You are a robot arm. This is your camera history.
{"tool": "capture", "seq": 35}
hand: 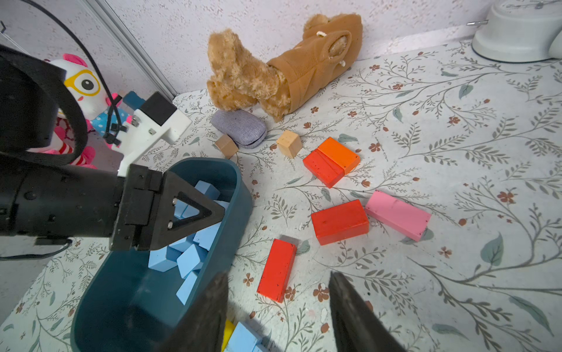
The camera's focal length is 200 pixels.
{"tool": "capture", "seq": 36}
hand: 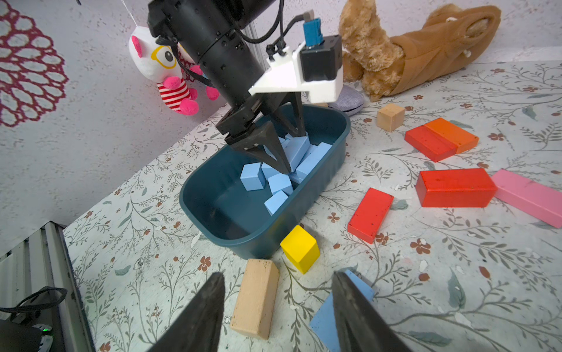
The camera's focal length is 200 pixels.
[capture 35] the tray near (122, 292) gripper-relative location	0.224 metres to the left, 0.179 metres down, 0.114 metres forward.
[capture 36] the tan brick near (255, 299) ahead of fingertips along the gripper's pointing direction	0.055 metres.
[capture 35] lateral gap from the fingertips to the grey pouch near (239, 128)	0.078 metres to the left.
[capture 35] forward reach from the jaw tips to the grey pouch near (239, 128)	0.304 metres.
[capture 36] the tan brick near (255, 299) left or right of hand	Left.
